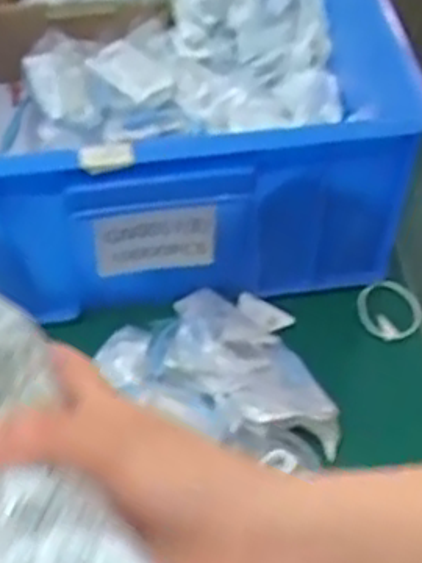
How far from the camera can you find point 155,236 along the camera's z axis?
0.633m

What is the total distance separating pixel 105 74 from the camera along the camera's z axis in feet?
2.439

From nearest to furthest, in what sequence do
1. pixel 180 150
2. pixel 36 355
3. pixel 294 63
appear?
pixel 36 355
pixel 180 150
pixel 294 63

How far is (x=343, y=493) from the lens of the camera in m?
0.316

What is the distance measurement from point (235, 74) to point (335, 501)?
50.0 centimetres

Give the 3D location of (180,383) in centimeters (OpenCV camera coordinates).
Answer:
(-1.9, 6.4, 60.0)

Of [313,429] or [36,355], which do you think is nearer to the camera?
[36,355]

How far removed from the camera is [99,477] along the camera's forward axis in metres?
0.305

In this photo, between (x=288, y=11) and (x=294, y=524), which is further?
(x=288, y=11)

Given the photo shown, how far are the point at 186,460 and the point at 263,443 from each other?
0.948 feet

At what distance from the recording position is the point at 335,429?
0.604 meters

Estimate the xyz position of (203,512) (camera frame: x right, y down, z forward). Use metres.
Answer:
(-0.002, 0.073, 0.302)

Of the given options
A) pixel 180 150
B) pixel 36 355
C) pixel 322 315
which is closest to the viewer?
pixel 36 355

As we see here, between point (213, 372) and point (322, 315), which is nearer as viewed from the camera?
point (213, 372)

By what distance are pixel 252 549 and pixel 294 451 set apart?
30.7cm

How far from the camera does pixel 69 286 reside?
25.55 inches

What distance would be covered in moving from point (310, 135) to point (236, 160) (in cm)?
5.0

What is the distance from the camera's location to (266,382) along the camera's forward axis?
609 millimetres

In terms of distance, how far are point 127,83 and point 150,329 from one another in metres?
0.200

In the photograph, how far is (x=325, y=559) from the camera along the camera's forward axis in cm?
30.5

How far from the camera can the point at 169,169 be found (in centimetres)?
55.8

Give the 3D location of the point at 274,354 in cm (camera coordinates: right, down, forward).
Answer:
(4.2, 4.8, 63.2)

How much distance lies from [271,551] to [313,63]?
0.505 m
